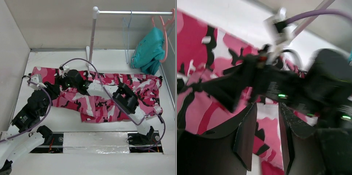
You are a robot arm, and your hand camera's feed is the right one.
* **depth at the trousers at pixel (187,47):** 39.4 cm
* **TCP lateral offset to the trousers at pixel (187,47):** Left 23.0 cm
